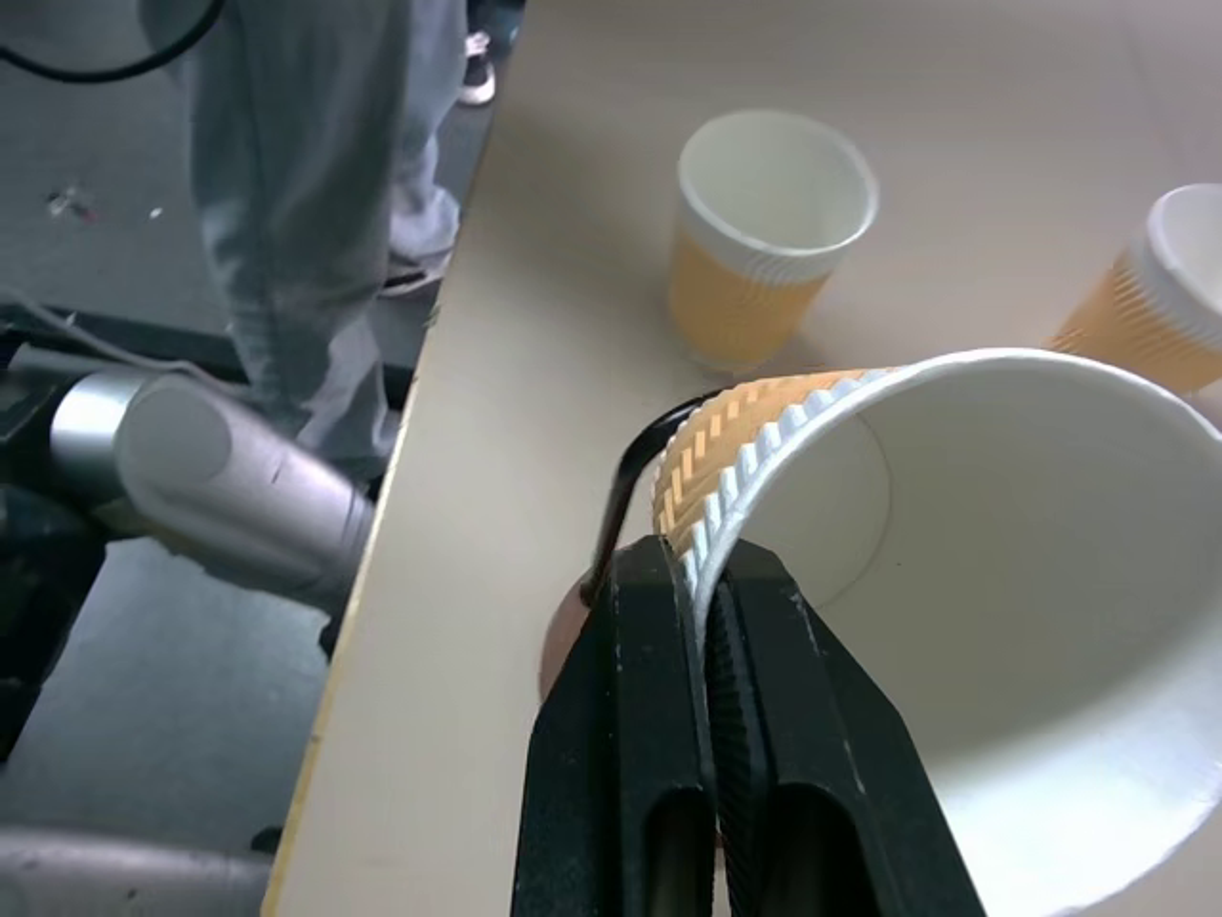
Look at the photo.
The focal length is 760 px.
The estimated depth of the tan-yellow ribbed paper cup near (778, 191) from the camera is 29.6 cm.
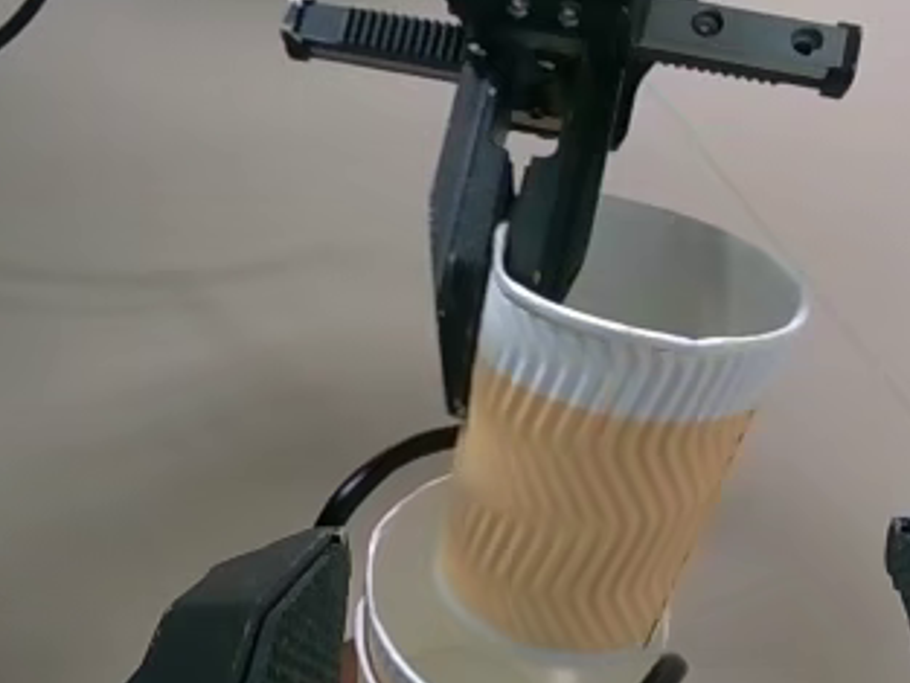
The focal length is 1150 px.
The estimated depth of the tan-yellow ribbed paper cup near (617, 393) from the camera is 20.2 cm.
